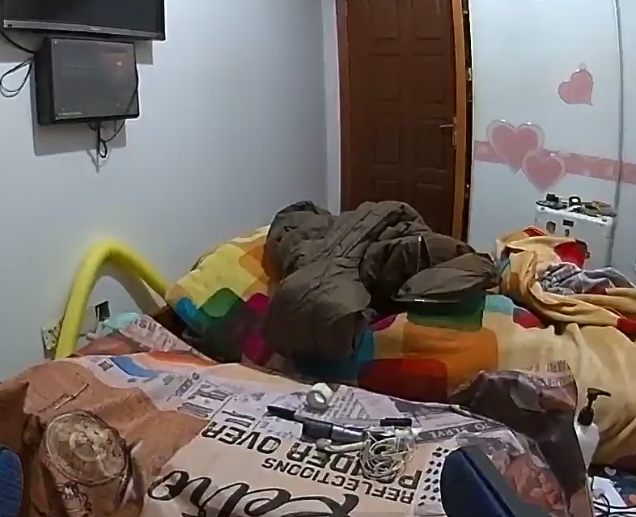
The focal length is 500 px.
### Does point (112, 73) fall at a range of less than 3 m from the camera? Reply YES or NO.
YES

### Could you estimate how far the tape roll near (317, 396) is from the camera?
0.77 m

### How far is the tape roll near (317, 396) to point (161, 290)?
1.29 m

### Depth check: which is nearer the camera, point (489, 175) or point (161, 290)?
point (161, 290)

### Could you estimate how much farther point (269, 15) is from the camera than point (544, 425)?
1.80 m

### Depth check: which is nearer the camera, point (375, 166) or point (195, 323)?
point (195, 323)

